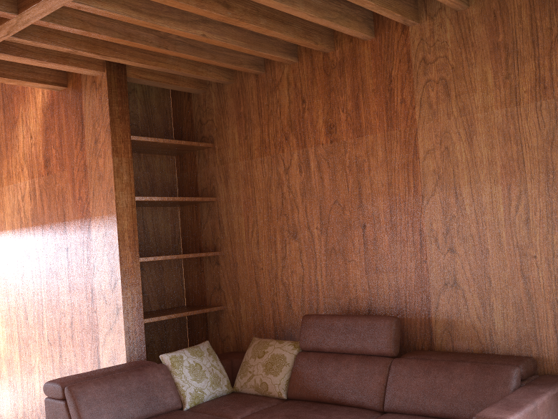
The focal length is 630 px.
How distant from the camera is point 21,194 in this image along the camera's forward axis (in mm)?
4554

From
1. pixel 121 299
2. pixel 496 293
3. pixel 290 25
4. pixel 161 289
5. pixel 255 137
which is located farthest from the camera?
pixel 161 289

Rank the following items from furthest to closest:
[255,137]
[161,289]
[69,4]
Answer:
[161,289] > [255,137] > [69,4]

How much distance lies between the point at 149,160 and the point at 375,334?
215 centimetres

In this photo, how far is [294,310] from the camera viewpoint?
3995 millimetres

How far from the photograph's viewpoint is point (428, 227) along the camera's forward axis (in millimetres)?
3385

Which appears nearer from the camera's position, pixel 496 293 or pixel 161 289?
pixel 496 293

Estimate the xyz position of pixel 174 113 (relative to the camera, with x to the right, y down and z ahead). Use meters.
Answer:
(-0.78, -0.71, 4.74)

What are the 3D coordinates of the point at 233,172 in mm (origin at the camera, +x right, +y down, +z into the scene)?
(-310, -253, 4337)

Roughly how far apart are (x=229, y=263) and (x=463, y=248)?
5.61ft

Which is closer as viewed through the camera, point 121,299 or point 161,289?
point 121,299

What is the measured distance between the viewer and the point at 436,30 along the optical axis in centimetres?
335

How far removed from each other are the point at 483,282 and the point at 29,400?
10.8ft

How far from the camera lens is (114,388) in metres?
3.26

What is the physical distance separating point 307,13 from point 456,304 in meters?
1.66

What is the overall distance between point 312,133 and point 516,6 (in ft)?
4.38

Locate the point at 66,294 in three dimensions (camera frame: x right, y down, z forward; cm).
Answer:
(-141, 56, 418)

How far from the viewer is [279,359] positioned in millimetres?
3641

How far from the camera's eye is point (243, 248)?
428 cm

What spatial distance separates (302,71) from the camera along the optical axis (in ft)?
12.9

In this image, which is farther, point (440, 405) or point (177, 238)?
point (177, 238)

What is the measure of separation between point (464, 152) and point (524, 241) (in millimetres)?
539

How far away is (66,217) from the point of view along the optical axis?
417 cm
